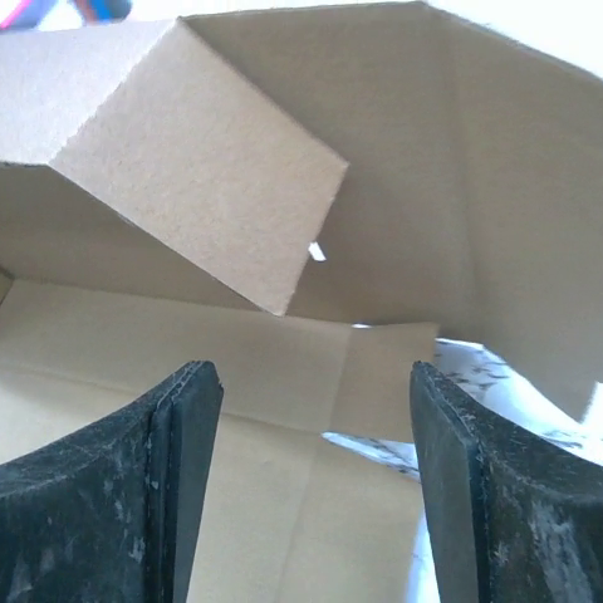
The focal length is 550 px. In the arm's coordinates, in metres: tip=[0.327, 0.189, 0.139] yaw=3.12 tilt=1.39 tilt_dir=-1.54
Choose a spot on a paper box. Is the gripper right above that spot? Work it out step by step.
Paper box: at (381, 141)
Spot straight below the gripper: (392, 471)
Error right in the image: about 0.026 m (measured in the arm's xy plane; from this camera angle, the point appears left of the landing spot)
Error up in the image: about 0.058 m
Image right, in the arm's axes = (cos(yaw), sin(yaw)) = (cos(3.12), sin(3.12)) = (-1.000, 0.022)
Image up, in the arm's axes = (-sin(yaw), cos(yaw)) = (-0.022, -1.000)
Move = error right * image right + error up * image up = 0.026 * (-1.000, 0.022) + 0.058 * (-0.022, -1.000) = (-0.027, -0.057) m
New position = tip + move = (0.327, 0.189) + (-0.027, -0.057) = (0.300, 0.132) m
Distance to move = sqrt((-0.027)^2 + (-0.057)^2) = 0.063 m
Lined up (within 0.02 m)? 0.063 >= 0.02, so no
